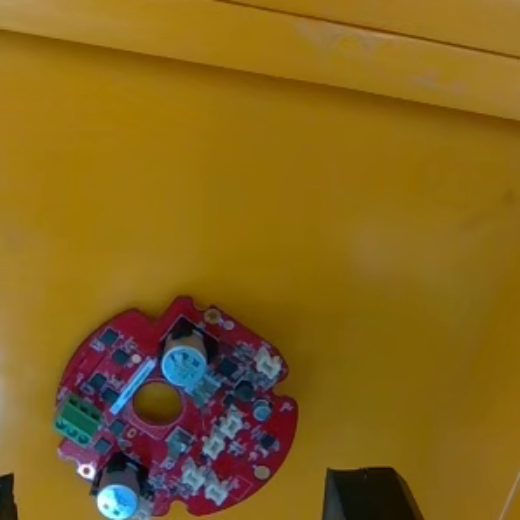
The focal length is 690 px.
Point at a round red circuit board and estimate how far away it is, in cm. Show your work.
Position in the image: (175, 410)
Edges: (81, 347), (269, 480)
Apparent size = √((269 − 81)² + (480 − 347)²) = 230 px
True size ≈ 9.1 cm
Distance = focal length × true size ÷ apparent size = 690 × 9.1 ÷ 230 = 27.3 cm
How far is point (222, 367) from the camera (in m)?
0.255
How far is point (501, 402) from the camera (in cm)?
28.4
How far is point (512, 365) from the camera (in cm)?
27.9
